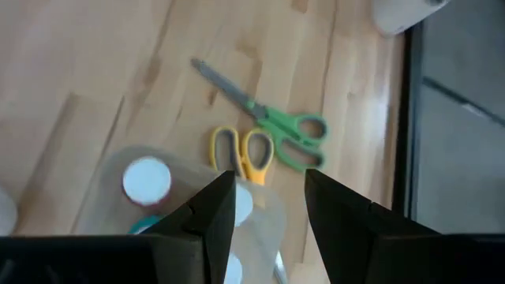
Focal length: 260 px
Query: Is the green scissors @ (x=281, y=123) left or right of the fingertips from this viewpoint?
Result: Right
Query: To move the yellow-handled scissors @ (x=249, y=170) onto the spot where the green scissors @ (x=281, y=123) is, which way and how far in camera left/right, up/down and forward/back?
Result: Right 0.037 m, up 0.053 m, forward 0.024 m
